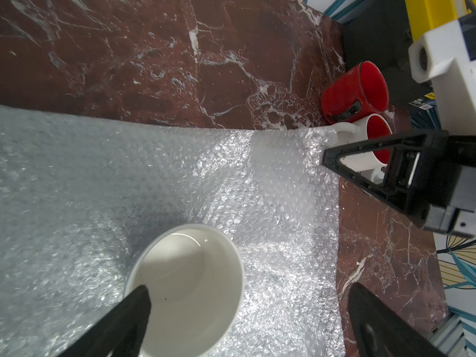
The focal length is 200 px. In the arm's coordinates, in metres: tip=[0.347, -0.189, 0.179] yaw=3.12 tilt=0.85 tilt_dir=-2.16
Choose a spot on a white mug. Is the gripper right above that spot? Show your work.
White mug: at (188, 267)
Going straight down, the gripper lands at: (178, 254)
Gap right in the image: about 0.012 m
Gap up in the image: about -0.014 m
Image right, in the arm's axes = (cos(yaw), sin(yaw)) = (cos(3.12), sin(3.12)) = (-1.000, 0.022)
Image up, in the arm's axes = (-sin(yaw), cos(yaw)) = (-0.022, -1.000)
Move = gap right * image right + gap up * image up = 0.012 * (-1.000, 0.022) + (-0.014) * (-0.022, -1.000) = (-0.012, 0.014) m
New position = tip + move = (0.347, -0.189) + (-0.012, 0.014) = (0.335, -0.175) m
Length of the move = sqrt((-0.012)^2 + 0.014^2) = 0.018 m
Lined up (within 0.02 m)? 0.018 < 0.02, so yes
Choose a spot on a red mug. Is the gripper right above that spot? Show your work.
Red mug: at (355, 97)
Going straight down, the gripper lands at: (178, 254)
Gap right in the image: about 0.251 m
Gap up in the image: about 0.219 m
Image right, in the arm's axes = (cos(yaw), sin(yaw)) = (cos(3.12), sin(3.12)) = (-1.000, 0.022)
Image up, in the arm's axes = (-sin(yaw), cos(yaw)) = (-0.022, -1.000)
Move = gap right * image right + gap up * image up = 0.251 * (-1.000, 0.022) + 0.219 * (-0.022, -1.000) = (-0.256, -0.213) m
New position = tip + move = (0.347, -0.189) + (-0.256, -0.213) = (0.091, -0.402) m
Length of the move = sqrt((-0.256)^2 + (-0.213)^2) = 0.333 m
Lined up (within 0.02 m)? 0.333 >= 0.02, so no
